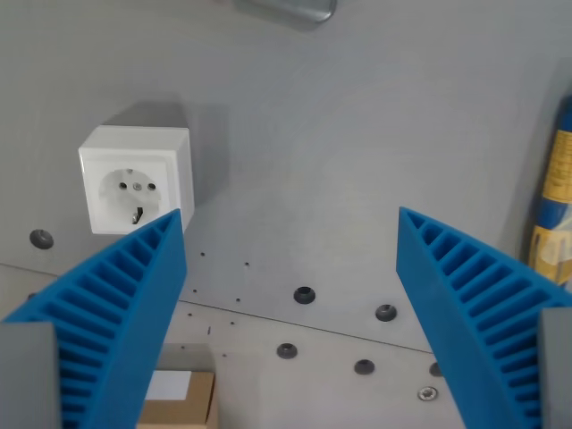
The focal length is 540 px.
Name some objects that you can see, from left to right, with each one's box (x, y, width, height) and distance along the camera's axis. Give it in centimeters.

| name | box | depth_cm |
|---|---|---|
| gray metal object | [0, 0, 572, 351] | 38.8 |
| gray metal object | [29, 229, 25, 21] | 42.4 |
| white power socket | [79, 125, 115, 109] | 36.1 |
| cardboard box | [137, 372, 81, 57] | 43.9 |
| gray metal object | [276, 343, 22, 16] | 47.2 |
| gray metal object | [293, 286, 23, 19] | 44.5 |
| gray metal object | [354, 359, 21, 16] | 47.9 |
| gray metal object | [375, 305, 22, 17] | 45.2 |
| gray metal object | [417, 386, 21, 15] | 49.2 |
| gray metal object | [429, 362, 13, 15] | 48.0 |

